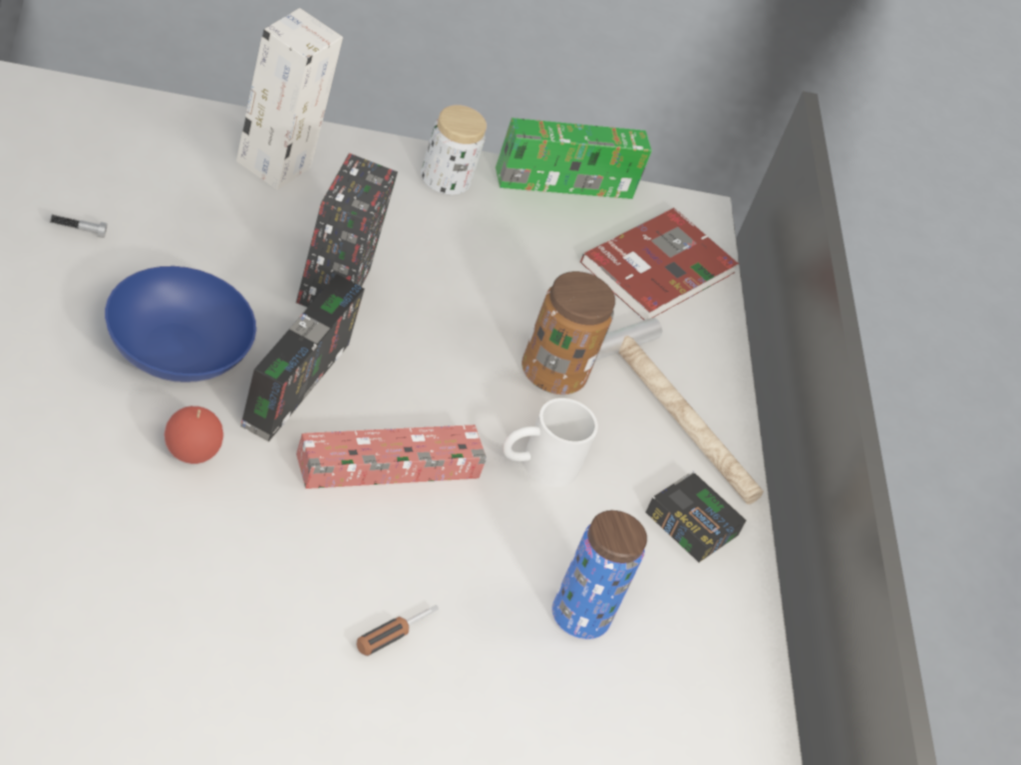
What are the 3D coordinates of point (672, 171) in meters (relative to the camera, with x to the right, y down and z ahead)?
(0.336, -0.437, 4.277)

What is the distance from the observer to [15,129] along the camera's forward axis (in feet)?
8.21

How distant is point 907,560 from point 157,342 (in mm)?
1804

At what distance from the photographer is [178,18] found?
4212 mm

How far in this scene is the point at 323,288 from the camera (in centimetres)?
239.2

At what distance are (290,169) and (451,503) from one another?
20.47 inches

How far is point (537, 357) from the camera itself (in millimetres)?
2395

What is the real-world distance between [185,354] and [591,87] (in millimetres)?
2234

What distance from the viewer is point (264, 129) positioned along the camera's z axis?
2.50 meters

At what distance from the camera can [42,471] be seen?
2.16 metres

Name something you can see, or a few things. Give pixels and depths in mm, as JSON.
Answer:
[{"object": "box", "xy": [301, 358], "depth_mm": 2232}, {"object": "mug", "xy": [555, 442], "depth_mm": 2278}]

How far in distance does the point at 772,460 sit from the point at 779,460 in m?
0.03

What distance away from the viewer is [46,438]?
2.19 metres

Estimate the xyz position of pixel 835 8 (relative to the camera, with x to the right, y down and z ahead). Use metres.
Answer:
(0.761, -0.878, 4.842)

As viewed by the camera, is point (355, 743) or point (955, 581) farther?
point (955, 581)

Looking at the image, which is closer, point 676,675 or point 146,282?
point 676,675

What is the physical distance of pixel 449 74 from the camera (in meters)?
4.31

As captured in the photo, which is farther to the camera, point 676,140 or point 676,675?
point 676,140
